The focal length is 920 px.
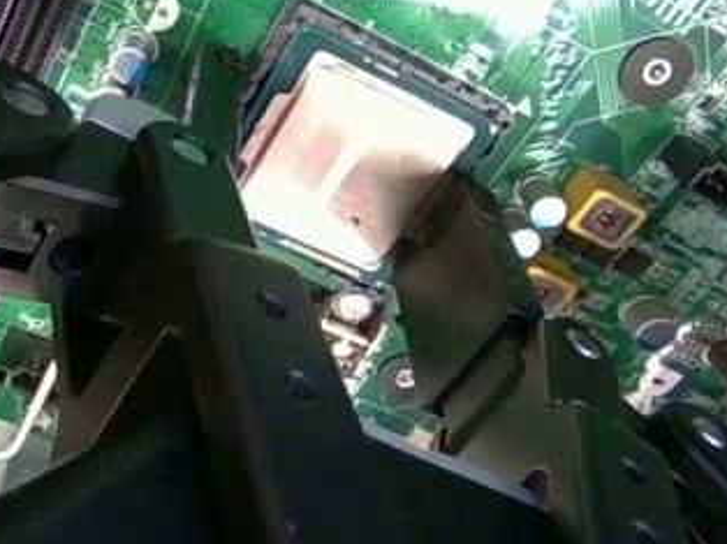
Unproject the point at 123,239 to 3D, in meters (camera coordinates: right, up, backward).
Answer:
(-0.028, 0.004, -0.104)

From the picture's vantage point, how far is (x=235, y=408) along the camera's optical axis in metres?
0.075

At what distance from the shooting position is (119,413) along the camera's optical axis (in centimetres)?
9.3

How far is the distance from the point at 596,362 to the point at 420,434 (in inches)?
3.15

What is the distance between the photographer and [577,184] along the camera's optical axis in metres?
0.162

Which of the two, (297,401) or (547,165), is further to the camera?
(547,165)

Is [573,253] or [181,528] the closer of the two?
[181,528]

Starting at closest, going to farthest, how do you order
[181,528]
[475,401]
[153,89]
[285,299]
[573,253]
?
[181,528]
[285,299]
[475,401]
[153,89]
[573,253]

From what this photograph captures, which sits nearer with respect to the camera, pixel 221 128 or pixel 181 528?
pixel 181 528

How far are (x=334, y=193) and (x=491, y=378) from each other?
47 millimetres

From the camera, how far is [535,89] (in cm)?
15.5

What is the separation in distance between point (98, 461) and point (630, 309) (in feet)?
0.433

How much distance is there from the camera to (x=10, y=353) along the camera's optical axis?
0.175 metres

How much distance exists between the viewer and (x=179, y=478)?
73mm

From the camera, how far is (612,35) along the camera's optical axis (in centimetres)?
15.1

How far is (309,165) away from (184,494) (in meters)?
0.088

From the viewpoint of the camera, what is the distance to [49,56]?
0.464 ft

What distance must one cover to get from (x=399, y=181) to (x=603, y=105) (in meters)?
0.036

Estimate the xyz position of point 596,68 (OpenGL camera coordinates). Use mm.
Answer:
(38, 34, -154)

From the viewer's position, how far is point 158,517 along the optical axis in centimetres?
6.9

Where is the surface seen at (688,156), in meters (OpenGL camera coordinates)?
(0.056, 0.020, -0.164)

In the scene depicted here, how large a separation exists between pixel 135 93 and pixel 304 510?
3.80 inches

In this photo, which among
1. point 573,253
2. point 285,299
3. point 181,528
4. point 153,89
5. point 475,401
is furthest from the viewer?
point 573,253
